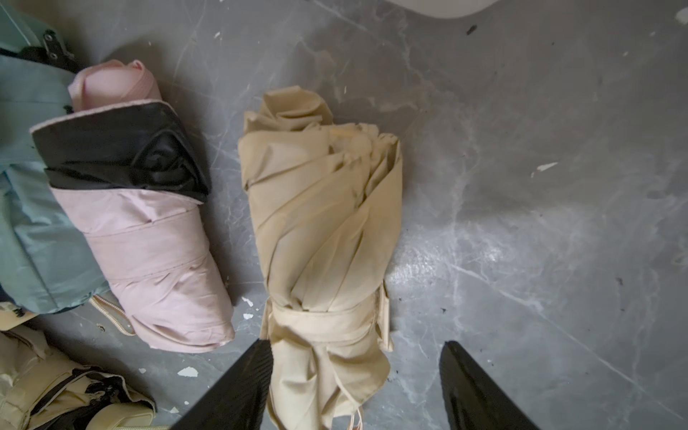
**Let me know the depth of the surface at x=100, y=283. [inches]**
6.4in

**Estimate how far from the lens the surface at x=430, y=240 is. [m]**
0.149m

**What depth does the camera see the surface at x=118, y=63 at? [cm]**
14.1cm

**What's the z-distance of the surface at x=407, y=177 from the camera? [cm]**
14.0cm

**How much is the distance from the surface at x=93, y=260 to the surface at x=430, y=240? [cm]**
21.4cm

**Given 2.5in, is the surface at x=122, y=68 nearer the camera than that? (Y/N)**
N

